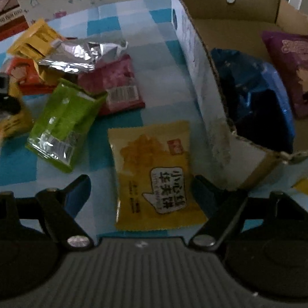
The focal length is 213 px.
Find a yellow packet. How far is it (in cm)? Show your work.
Position in the image: (154, 176)
Edge pixels: (118, 181), (190, 173)
Size in pixels = sqrt((190 - 118)^2 + (181 - 173)^2) = 72 px
Real size ≈ 5.6 cm
Distance from the camera = focal length * real size / size in pixels = 213 * 5.6 / 72 = 16.6 cm
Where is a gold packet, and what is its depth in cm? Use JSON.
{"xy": [36, 41], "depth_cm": 22.5}
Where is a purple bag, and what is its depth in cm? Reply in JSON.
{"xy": [304, 73], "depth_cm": 17.4}
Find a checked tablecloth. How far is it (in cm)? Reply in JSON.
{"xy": [15, 174], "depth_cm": 18.7}
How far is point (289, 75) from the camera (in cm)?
18.3
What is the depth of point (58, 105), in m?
0.20
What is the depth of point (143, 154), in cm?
16.7
